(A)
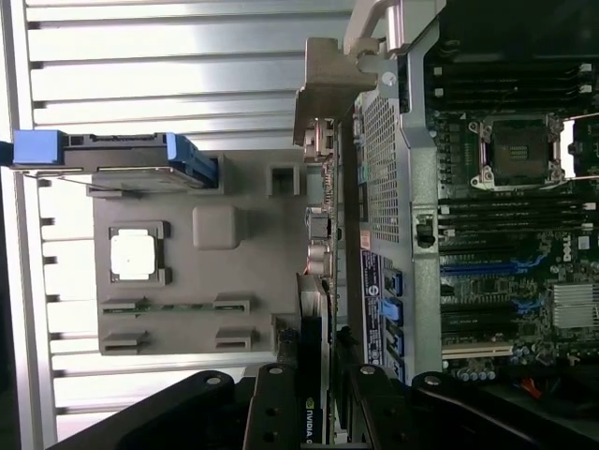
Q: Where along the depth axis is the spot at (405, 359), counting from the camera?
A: I'd estimate 23.7 cm.
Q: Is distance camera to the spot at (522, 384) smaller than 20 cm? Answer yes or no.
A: no
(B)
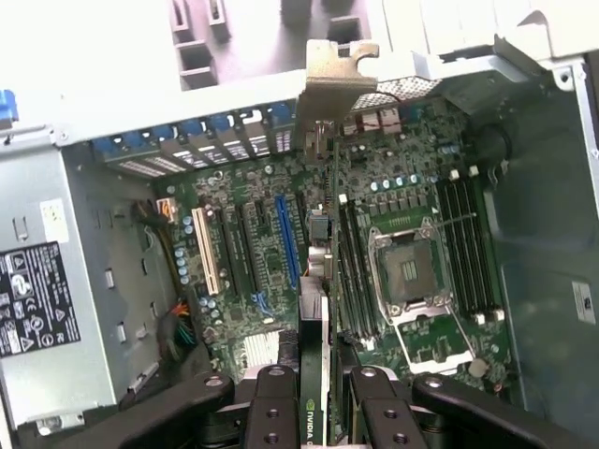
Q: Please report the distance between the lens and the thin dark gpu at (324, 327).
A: It's 13.0 cm away.
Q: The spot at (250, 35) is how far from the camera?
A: Close to 38.3 cm.
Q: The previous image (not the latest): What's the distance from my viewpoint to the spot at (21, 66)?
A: I'd say 37.4 cm.
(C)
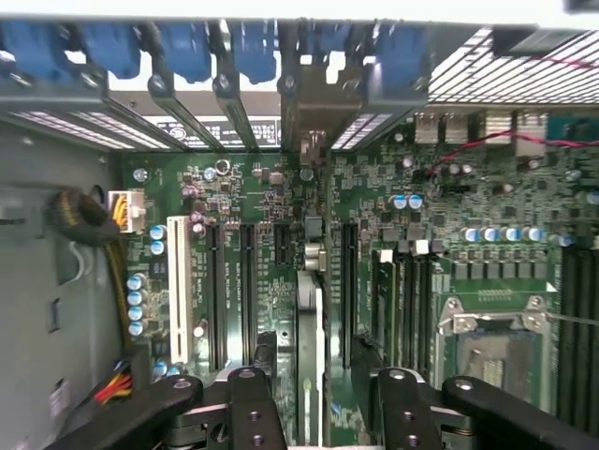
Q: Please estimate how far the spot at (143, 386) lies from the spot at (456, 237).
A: Around 20.9 cm.
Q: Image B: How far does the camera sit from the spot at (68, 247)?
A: The spot at (68, 247) sits about 22.5 cm away.
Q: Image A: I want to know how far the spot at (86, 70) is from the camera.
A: I'd estimate 37.8 cm.
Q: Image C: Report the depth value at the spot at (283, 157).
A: It's 22.5 cm away.
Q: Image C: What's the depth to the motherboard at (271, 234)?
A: It's about 22.7 cm away.
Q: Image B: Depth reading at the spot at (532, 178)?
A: It's roughly 29.8 cm from the lens.
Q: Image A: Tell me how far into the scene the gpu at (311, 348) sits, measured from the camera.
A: About 13.5 cm from the camera.
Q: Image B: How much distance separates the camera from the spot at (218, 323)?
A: Estimated at 37.3 cm.
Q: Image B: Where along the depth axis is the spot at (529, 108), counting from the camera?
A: Approximately 28.4 cm.
